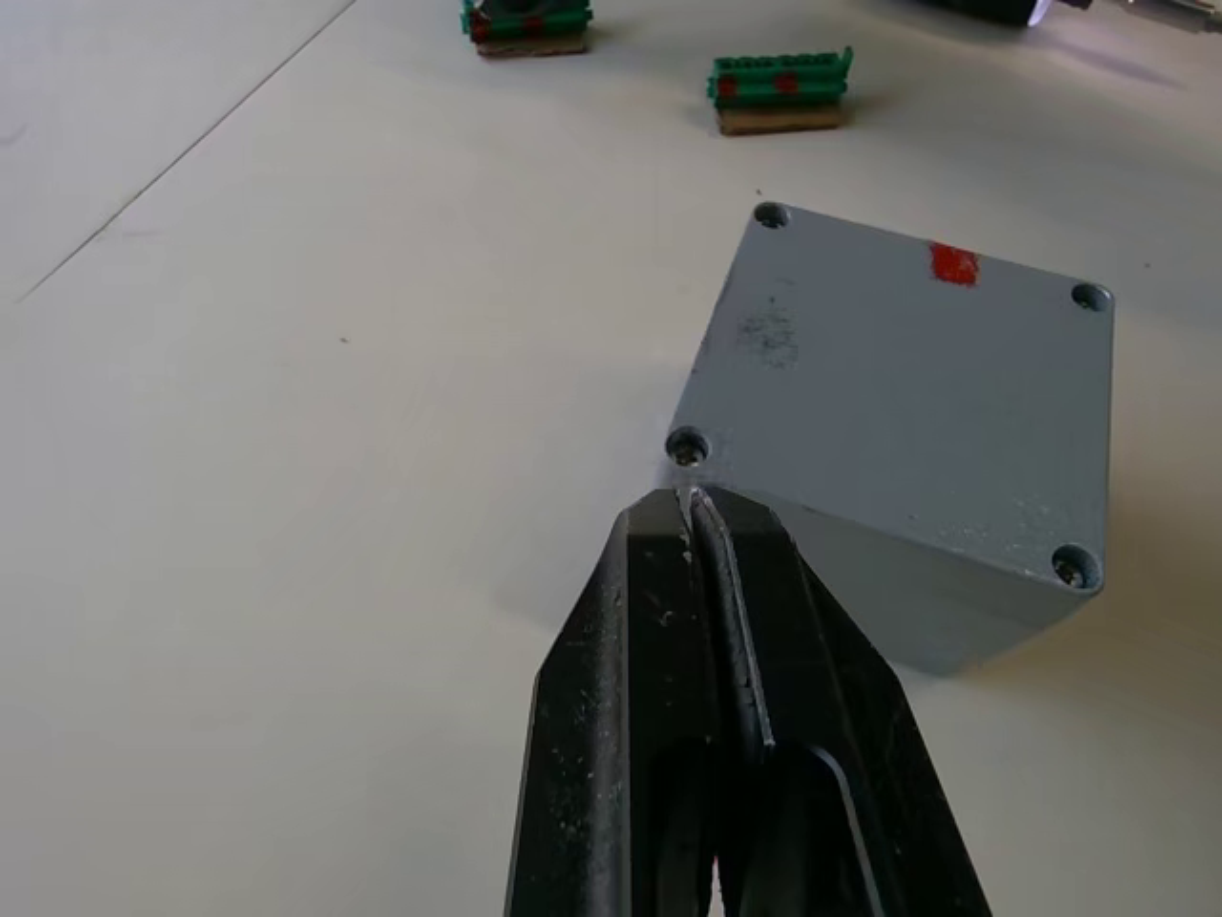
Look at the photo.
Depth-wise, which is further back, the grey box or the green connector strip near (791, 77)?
The green connector strip.
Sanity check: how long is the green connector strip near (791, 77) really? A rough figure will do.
5 cm.
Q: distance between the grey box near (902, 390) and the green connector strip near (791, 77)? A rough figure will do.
16 cm.
